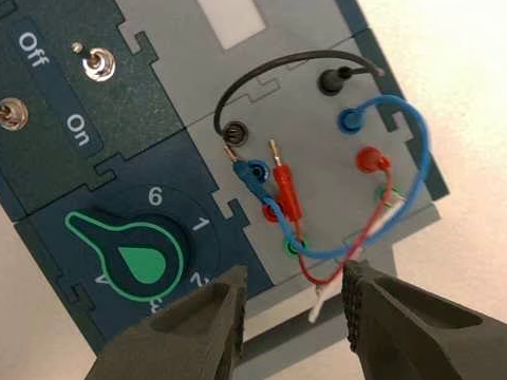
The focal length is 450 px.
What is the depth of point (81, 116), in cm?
23.5
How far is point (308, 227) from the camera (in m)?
0.244
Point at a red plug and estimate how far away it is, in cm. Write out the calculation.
Location: (287, 198)
Edge pixels: (272, 139), (293, 221)
Size in pixels = √((293 - 272)² + (221 - 139)²) = 85 px
Actual size ≈ 4.4 cm
Distance = focal length × actual size / size in pixels = 450 × 4.4 / 85 = 23.3 cm
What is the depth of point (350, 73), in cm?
22.6
